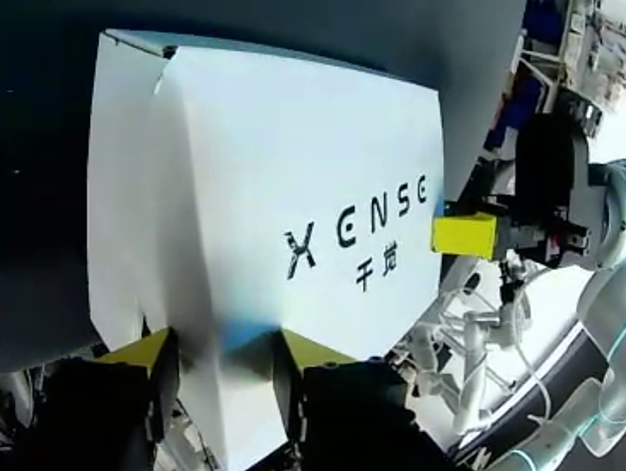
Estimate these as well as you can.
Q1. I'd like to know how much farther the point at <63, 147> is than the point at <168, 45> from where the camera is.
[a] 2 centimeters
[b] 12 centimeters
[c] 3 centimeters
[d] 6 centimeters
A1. [c]

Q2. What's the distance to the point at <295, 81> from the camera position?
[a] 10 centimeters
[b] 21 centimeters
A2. [a]

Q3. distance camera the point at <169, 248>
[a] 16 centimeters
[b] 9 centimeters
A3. [b]

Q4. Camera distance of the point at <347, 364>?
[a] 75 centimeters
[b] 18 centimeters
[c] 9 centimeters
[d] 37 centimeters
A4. [c]

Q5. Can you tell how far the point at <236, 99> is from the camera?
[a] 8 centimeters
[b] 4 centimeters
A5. [a]

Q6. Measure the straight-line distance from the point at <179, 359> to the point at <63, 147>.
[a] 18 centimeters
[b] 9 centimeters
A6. [b]

